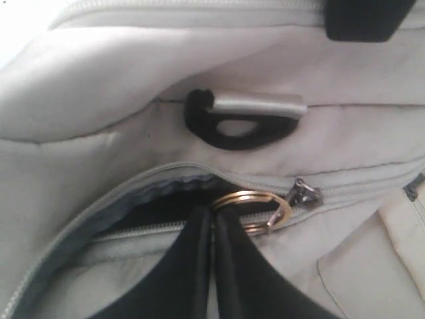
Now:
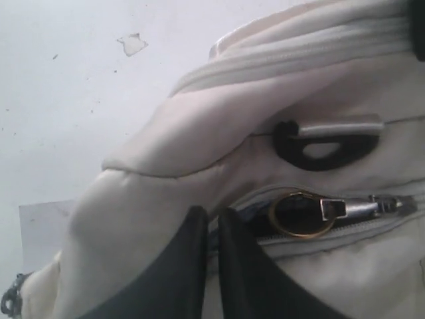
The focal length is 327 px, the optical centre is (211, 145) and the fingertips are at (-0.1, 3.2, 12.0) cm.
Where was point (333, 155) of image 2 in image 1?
[248, 135]
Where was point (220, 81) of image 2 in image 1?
[116, 20]
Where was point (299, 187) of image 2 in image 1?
[208, 168]
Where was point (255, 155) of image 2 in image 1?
[160, 125]
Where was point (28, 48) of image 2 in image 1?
out of view
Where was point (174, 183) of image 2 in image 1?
[35, 151]
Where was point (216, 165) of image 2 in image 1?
[103, 133]
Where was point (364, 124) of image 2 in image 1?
[287, 105]
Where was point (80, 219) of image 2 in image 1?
out of view
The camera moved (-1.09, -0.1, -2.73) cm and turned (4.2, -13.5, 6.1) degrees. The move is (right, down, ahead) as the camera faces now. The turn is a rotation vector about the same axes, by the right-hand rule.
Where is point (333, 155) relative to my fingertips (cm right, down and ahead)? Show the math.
Match in image 1: (248, 135)
Lens distortion: small
Corrected for the turn = (248, 135) rotated by (-4.2, 13.5, -6.1) degrees = (330, 151)
Parallax in y = 151 - 155 = -4 px, too small to triangulate
Depth by eye: about 14.7 cm
Right of the camera = (x - centre x) * depth / focal length = (333 - 211) * 14.7 / 327 = 5.5 cm
Down from the camera = (y - centre y) * depth / focal length = (155 - 145) * 14.7 / 327 = 0.4 cm
Offset = (right, down, depth) - fingertips = (5.5, 0.4, 14.7) - (-0.1, 3.2, 12.0) = (5.6, -2.8, 2.7) cm
Between the fingers? no
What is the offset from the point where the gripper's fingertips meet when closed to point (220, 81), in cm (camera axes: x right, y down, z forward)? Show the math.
Match in image 1: (116, 20)
Lens distortion: small
Corrected for the turn = (116, 20) rotated by (-4.2, 13.5, -6.1) degrees = (186, 57)
Parallax in x = 186 - 220 = -34 px
Pixels from centre = 186 - 211 = -25 px
Depth = (focal length * move right - pixels from centre * move ahead) / parallax = (327 * (-1.09) - (-25) * (-2.73)) / (-34) = (-356.43 - 68.25) / (-34) = -424.68 / (-34) = 12.5 cm
Right of the camera = (x - centre x) * depth / focal length = (220 - 211) * 12.5 / 327 = 0.3 cm
Down from the camera = (y - centre y) * depth / focal length = (81 - 145) * 12.5 / 327 = -2.4 cm
Offset = (right, down, depth) - fingertips = (0.3, -2.4, 12.5) - (-0.1, 3.2, 12.0) = (0.4, -5.6, 0.5) cm
Between the fingers? no
